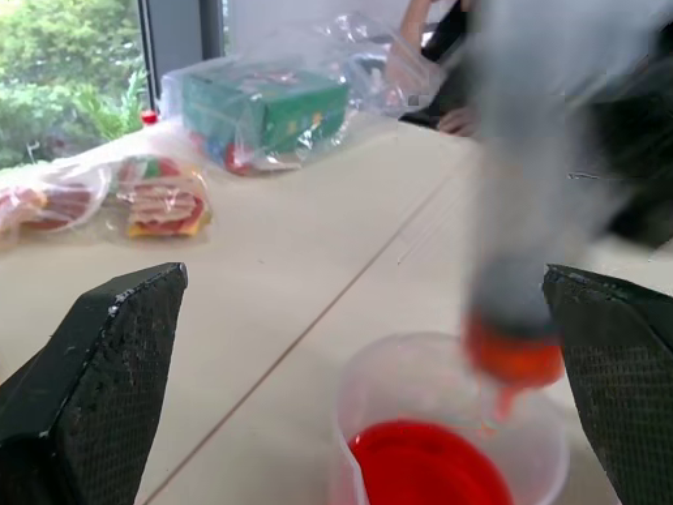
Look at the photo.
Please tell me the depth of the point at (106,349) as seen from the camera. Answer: 66 mm
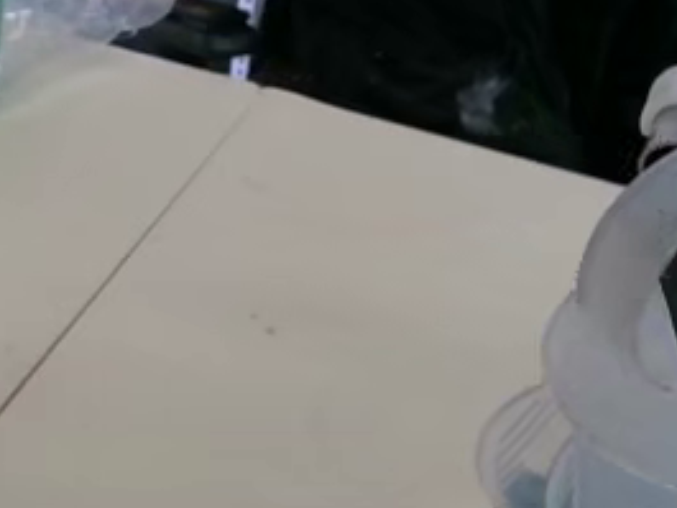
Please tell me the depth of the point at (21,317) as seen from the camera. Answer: 447 mm
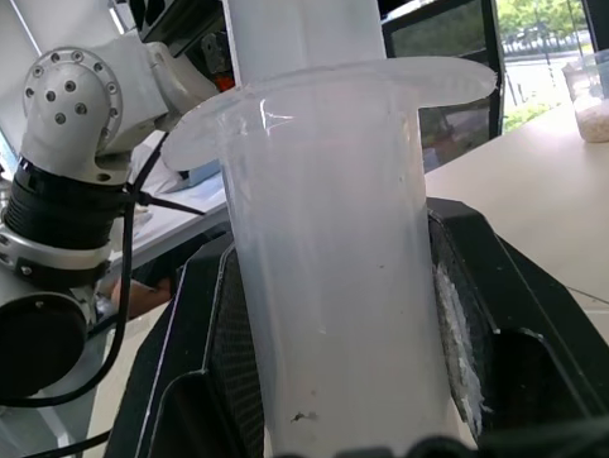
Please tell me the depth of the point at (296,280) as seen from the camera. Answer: 78 mm
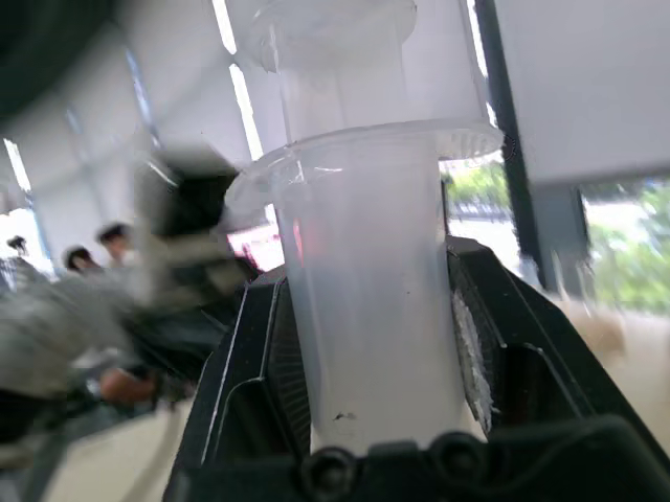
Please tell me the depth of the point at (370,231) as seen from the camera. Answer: 76 mm
